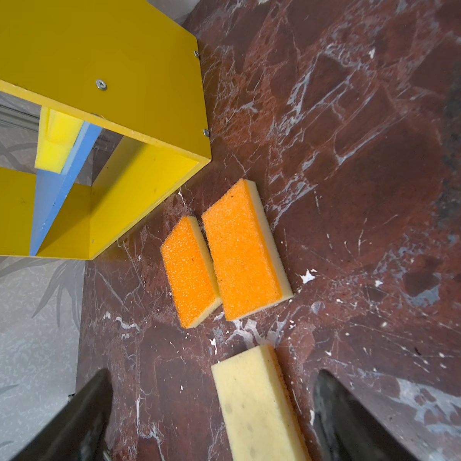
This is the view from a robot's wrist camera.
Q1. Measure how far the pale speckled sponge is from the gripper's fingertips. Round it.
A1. 15 centimetres

